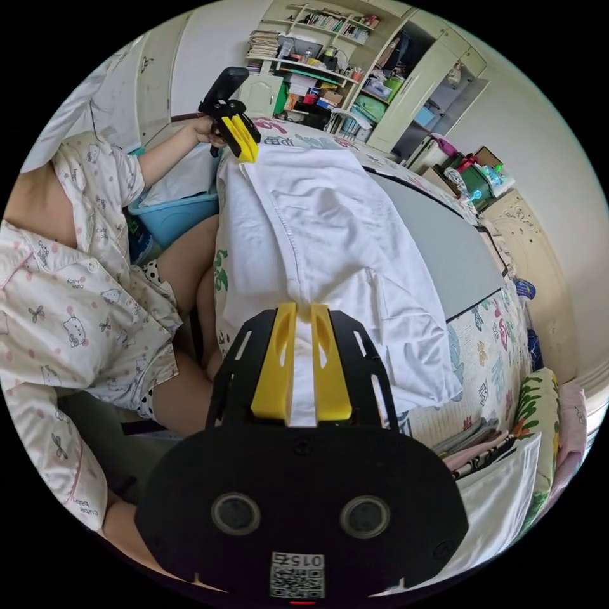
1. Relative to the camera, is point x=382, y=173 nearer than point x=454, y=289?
Nope
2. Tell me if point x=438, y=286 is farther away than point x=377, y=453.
Yep
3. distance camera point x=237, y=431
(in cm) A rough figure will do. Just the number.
5
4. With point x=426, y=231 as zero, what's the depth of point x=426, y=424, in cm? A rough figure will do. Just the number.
-27
